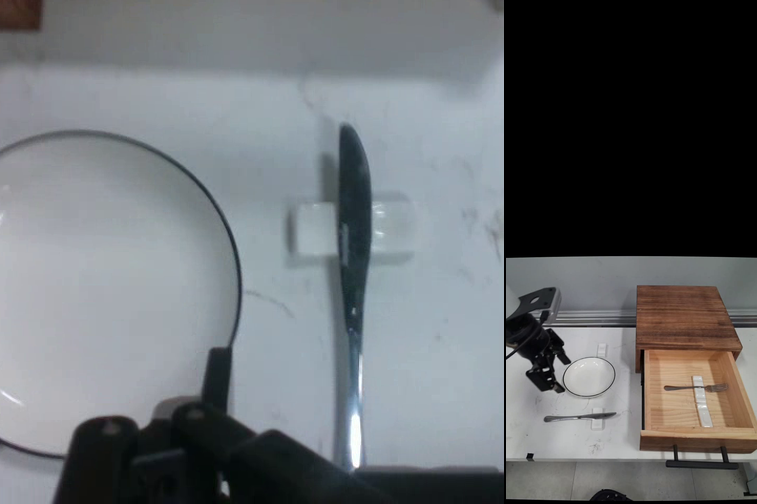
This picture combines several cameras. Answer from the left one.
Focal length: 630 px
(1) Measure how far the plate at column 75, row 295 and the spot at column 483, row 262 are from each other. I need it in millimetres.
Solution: 236
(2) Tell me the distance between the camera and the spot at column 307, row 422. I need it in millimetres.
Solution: 362
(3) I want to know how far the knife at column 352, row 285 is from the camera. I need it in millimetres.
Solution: 354
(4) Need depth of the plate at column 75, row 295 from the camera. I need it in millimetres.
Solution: 370
